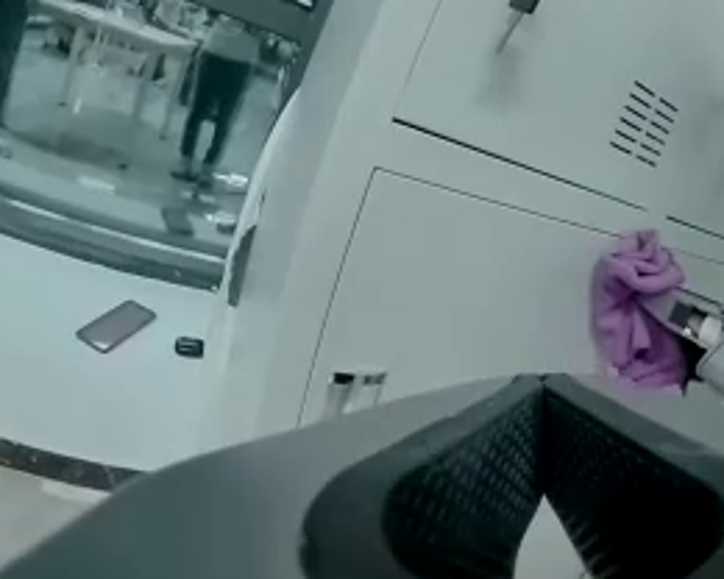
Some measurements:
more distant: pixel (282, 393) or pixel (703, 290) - pixel (703, 290)
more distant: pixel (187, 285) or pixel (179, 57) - pixel (187, 285)
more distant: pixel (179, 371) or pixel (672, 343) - pixel (179, 371)
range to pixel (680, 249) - 0.352 m
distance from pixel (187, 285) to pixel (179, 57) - 0.512 m
